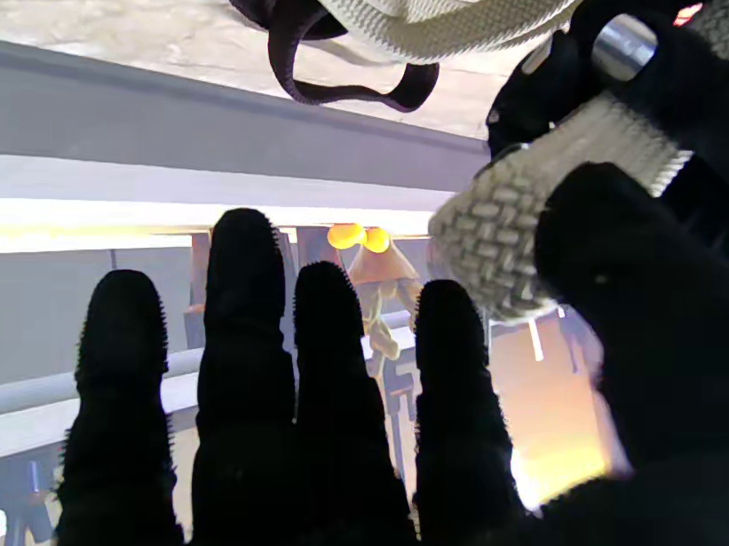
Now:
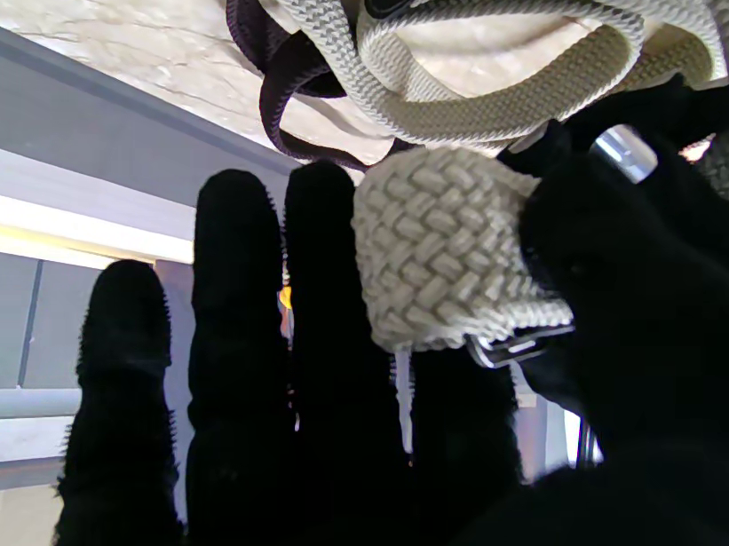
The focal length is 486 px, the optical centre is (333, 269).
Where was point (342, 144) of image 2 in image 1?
[355, 78]
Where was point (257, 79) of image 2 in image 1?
[262, 35]
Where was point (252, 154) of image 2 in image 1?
[272, 108]
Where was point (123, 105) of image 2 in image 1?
[143, 89]
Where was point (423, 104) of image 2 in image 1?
[426, 22]
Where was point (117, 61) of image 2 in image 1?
[128, 49]
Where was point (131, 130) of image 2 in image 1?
[156, 112]
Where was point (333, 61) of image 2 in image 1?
[329, 4]
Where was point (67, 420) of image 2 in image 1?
hidden
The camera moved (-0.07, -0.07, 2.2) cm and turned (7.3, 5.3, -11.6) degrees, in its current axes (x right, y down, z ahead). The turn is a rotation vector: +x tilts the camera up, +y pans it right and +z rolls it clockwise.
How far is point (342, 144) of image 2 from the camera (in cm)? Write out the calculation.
Match in image 1: (355, 78)
Lens distortion: small
With the camera's turn undone = (355, 78) rotated by (-7.3, -5.3, 11.6) degrees = (341, 150)
Disparity in y = 150 - 144 = 6 px, too small to triangulate
Depth ≈ 45.3 cm
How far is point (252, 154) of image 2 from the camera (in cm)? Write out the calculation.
Match in image 1: (272, 108)
Lens distortion: small
With the camera's turn undone = (272, 108) rotated by (-7.3, -5.3, 11.6) degrees = (256, 159)
Disparity in y = 159 - 154 = 5 px, too small to triangulate
Depth ≈ 47.9 cm
